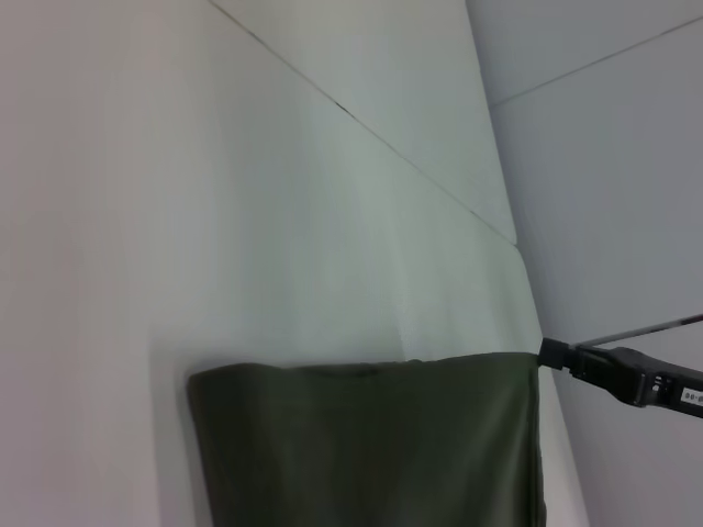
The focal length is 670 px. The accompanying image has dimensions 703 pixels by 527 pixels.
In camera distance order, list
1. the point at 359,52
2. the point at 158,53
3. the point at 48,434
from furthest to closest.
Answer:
the point at 359,52 → the point at 158,53 → the point at 48,434

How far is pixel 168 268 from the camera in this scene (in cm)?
30.3

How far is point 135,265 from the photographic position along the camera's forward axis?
28.8 cm

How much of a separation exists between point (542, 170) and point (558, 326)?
0.699ft

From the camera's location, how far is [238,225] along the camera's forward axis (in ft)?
1.176

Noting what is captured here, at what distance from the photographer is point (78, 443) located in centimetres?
23.9

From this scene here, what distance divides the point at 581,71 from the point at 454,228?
0.382 meters

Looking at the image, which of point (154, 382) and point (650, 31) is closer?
point (154, 382)

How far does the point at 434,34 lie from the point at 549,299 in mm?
366

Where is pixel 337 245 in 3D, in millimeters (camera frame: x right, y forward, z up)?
(-4, 449, 15)

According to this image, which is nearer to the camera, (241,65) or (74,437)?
(74,437)

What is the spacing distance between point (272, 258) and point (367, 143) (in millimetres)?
200

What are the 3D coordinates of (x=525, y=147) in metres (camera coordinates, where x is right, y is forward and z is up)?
(0.251, 0.930, 0.165)

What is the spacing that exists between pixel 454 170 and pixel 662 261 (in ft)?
0.953

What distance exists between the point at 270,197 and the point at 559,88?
65.4cm

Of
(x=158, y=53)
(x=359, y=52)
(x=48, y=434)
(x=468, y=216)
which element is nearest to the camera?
(x=48, y=434)

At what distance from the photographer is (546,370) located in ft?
2.690

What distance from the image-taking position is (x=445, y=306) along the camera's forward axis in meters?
0.588

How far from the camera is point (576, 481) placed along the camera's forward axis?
30.97 inches

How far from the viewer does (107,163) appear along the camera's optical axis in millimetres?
291

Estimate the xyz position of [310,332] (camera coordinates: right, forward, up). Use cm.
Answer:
(-2.0, 38.8, -3.8)

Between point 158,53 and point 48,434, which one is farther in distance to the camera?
point 158,53

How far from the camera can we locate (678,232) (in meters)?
0.805
